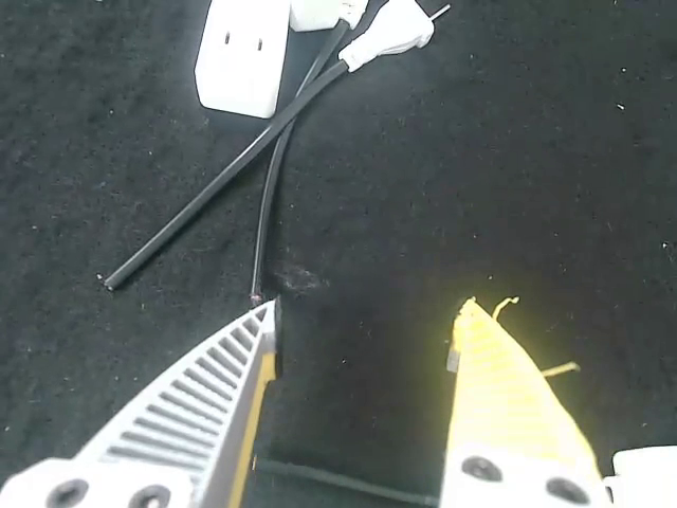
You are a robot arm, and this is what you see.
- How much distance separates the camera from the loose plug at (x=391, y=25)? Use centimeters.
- roughly 20.2 cm
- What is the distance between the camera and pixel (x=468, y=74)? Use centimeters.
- roughly 21.2 cm
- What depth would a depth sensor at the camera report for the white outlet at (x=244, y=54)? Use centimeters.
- roughly 17.0 cm
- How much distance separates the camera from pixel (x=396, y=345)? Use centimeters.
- roughly 17.9 cm
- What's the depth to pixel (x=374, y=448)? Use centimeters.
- roughly 17.0 cm
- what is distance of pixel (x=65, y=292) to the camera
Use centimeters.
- roughly 16.6 cm
